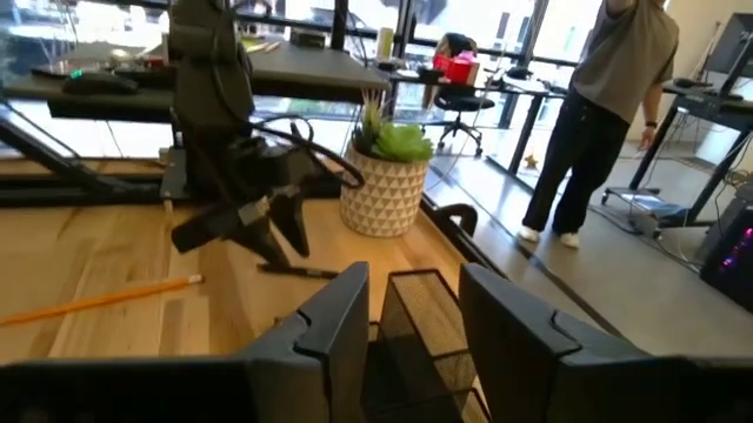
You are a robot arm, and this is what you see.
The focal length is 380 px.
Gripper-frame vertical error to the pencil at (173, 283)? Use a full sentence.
The up/down offset of the pencil at (173, 283) from the tool axis, in the gripper's frame, is 17.4 centimetres down.
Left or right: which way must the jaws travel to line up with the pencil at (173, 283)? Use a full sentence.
The pencil at (173, 283) lies to the gripper's left.
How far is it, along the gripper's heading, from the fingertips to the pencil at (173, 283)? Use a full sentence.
Measured along the approach axis, the fingertips are short of the pencil at (173, 283) by 28.2 centimetres.
